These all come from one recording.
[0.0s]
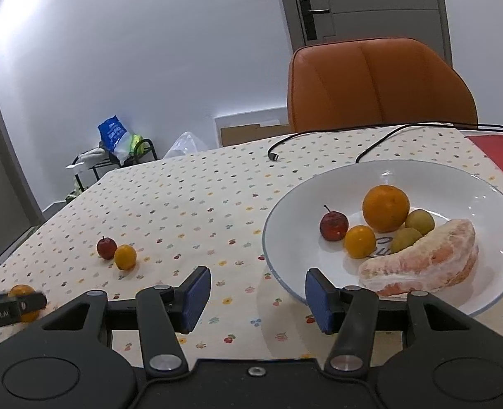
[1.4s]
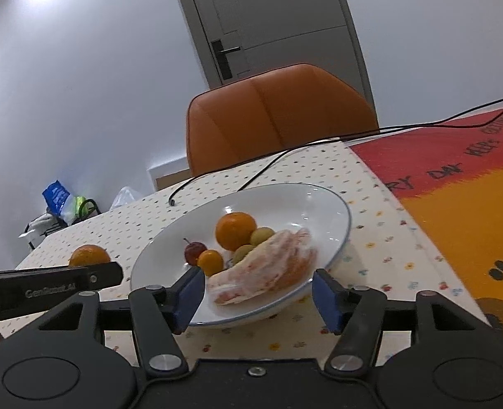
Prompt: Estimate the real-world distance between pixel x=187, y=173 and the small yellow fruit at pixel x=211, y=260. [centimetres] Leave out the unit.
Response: 156.8

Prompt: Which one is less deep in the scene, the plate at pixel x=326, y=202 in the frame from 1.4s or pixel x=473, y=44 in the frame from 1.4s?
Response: plate at pixel x=326, y=202 in the frame from 1.4s

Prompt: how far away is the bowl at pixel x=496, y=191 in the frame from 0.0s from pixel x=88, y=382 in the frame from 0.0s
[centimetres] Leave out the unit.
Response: 29.0

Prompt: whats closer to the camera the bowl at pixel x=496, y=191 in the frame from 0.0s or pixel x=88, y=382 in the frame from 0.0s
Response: pixel x=88, y=382 in the frame from 0.0s

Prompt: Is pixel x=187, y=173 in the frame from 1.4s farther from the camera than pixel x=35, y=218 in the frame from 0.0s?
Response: No

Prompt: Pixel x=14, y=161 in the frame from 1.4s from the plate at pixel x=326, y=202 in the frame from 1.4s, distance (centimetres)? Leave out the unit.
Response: 241.9

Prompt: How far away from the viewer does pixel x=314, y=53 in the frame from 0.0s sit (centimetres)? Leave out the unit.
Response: 60.3

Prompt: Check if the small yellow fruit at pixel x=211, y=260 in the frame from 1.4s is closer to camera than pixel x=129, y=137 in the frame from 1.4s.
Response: Yes

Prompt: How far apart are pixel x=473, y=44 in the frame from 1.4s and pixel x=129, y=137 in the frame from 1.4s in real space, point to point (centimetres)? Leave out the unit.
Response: 178.6

